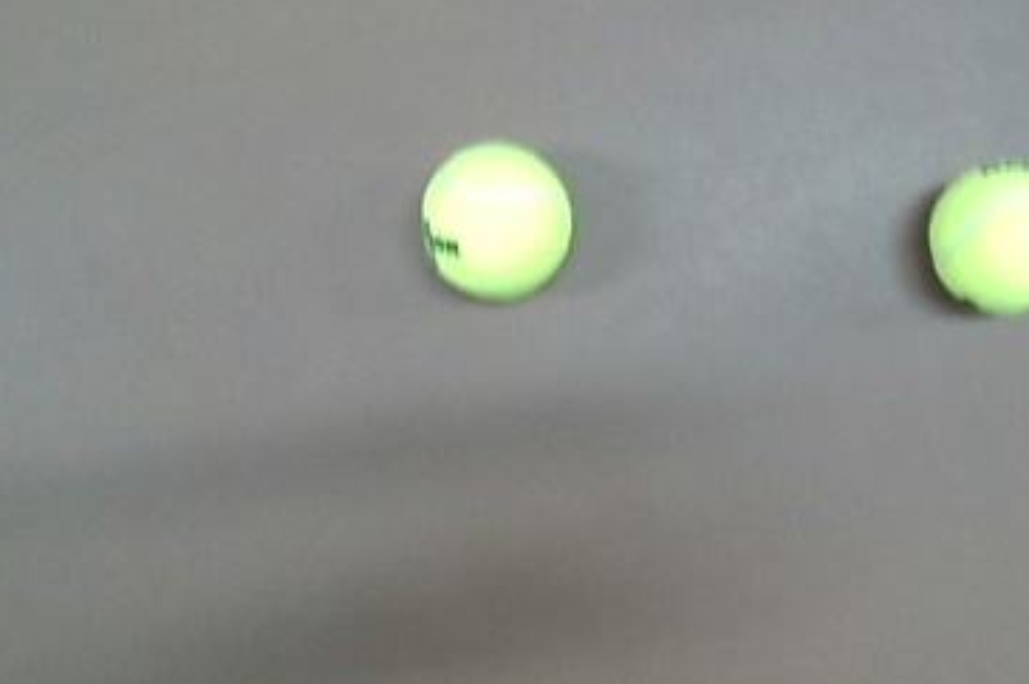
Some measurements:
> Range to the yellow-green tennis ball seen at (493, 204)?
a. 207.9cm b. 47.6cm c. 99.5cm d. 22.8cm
b. 47.6cm
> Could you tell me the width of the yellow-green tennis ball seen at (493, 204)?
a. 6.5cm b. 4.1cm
a. 6.5cm
